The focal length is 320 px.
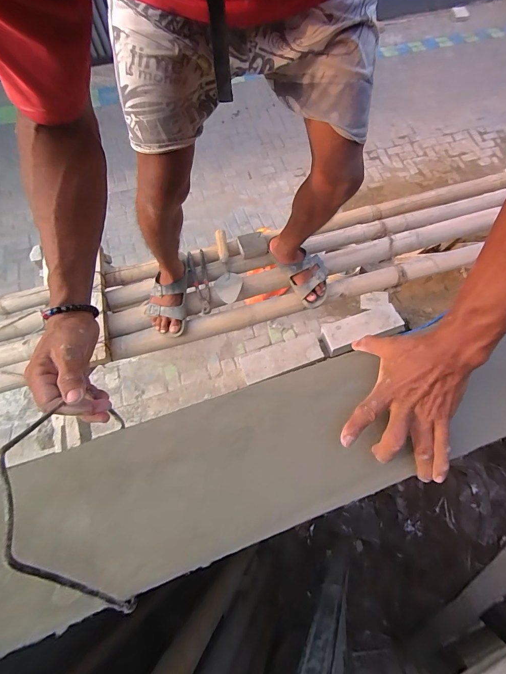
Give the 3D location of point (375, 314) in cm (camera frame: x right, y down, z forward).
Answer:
(89.1, -18.8, 222.2)

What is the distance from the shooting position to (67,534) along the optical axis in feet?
1.144

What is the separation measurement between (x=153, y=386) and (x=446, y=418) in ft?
6.875

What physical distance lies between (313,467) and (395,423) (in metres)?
0.101

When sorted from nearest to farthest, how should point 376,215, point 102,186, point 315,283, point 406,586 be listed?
1. point 102,186
2. point 315,283
3. point 376,215
4. point 406,586

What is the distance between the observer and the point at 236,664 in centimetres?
107.7

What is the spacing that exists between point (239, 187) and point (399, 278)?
2095 mm

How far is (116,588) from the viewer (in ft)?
1.120

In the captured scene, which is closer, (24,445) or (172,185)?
(172,185)

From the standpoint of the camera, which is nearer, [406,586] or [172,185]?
[172,185]

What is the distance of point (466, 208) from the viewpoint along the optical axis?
995 mm

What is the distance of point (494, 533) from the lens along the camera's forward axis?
1.478 metres

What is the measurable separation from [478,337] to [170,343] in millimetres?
762

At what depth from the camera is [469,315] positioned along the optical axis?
0.962 feet

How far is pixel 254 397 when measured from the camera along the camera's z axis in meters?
0.390

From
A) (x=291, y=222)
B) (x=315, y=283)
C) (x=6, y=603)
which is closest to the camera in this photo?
(x=6, y=603)

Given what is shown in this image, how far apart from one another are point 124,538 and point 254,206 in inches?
105.35

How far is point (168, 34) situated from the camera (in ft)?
1.232

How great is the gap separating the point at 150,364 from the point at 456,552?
78.06 inches

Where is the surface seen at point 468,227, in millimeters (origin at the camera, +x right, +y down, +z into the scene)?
(740, -382, 996)

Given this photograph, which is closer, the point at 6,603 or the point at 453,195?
the point at 6,603

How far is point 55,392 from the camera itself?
0.367 m

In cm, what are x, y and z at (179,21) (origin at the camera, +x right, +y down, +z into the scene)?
(-9.8, -42.7, 37.5)
